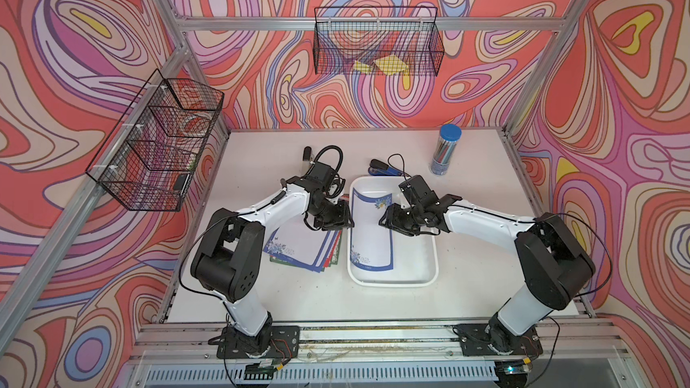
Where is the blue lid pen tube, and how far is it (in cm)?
(450, 135), 94.4 cm
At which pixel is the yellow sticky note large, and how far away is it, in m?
(390, 64), 0.925 m
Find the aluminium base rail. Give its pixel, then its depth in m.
(203, 355), 0.729 m
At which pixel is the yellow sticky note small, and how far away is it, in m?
(366, 69), 0.850 m
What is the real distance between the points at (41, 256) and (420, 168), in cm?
99.0
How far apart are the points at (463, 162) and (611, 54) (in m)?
0.521
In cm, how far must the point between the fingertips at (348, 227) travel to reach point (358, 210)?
10.5
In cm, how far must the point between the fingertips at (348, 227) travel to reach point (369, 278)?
15.7
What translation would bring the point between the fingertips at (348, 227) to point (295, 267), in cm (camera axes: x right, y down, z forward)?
-15.6, 11.2, -1.8
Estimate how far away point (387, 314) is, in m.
0.806
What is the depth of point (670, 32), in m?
0.627
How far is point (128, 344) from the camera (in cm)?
73.5
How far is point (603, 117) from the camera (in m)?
0.791
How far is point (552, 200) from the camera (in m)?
1.010
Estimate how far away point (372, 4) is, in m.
0.900
